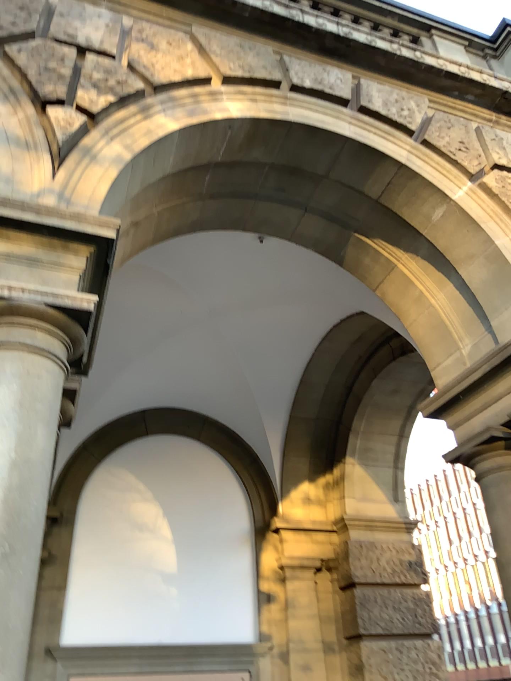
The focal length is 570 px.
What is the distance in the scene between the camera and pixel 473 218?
3.69 meters

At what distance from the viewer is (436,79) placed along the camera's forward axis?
4250mm

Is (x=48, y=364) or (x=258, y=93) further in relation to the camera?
(x=258, y=93)

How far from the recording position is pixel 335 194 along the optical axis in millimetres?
4121

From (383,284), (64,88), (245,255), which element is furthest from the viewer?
(245,255)

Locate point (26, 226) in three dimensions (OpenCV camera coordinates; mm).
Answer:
(-950, -449, 2359)

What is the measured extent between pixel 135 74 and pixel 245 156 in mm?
871

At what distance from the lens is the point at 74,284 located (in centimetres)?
244

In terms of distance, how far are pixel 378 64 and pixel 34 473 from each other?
3.66 meters

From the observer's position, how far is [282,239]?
4.53 metres

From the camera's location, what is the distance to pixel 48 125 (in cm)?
273

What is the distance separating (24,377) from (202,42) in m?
2.54

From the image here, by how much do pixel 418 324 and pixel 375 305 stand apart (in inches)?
21.0

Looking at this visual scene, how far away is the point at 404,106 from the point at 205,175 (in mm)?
1493

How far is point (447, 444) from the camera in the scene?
3.81m

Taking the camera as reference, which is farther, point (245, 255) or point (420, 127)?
point (245, 255)

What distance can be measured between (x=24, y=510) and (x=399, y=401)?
2.97m

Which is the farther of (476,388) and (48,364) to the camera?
(476,388)

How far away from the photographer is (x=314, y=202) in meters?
4.20

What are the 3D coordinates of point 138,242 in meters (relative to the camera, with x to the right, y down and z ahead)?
(-0.81, -0.64, 3.96)

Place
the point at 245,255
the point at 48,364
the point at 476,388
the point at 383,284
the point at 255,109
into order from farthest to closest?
the point at 245,255
the point at 383,284
the point at 476,388
the point at 255,109
the point at 48,364

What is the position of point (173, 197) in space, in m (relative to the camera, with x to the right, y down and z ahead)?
(-0.54, -0.91, 3.77)

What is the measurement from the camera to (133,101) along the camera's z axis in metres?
3.07
